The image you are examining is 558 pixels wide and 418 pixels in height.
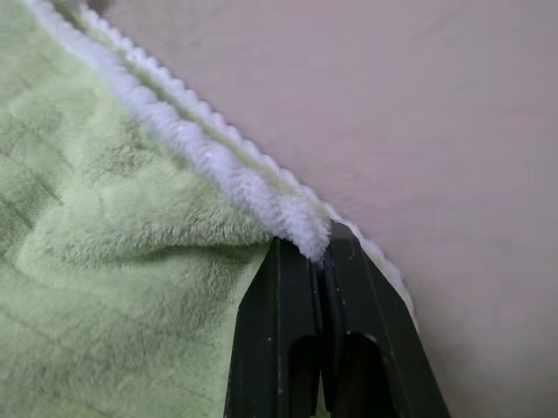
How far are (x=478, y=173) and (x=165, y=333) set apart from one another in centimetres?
11.6

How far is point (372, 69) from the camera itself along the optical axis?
0.147 metres

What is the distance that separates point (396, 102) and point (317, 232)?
8.9 cm

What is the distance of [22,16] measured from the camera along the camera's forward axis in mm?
133

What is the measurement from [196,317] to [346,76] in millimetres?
114

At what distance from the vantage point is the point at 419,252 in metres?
0.113

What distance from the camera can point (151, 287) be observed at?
0.086m

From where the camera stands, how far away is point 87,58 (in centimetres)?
12.0

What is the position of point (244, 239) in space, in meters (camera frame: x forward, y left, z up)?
(0.084, 0.008, -0.007)

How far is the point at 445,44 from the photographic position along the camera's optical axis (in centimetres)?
15.1

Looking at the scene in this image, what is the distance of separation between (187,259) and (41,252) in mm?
41

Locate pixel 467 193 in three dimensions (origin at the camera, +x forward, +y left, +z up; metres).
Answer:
(0.121, -0.067, 0.006)

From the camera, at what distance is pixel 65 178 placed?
10.2 centimetres

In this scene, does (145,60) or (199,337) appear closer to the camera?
(199,337)

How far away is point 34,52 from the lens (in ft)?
0.407

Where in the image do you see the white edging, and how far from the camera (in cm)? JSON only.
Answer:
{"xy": [301, 228], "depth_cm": 7.5}

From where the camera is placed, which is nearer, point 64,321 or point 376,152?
point 64,321
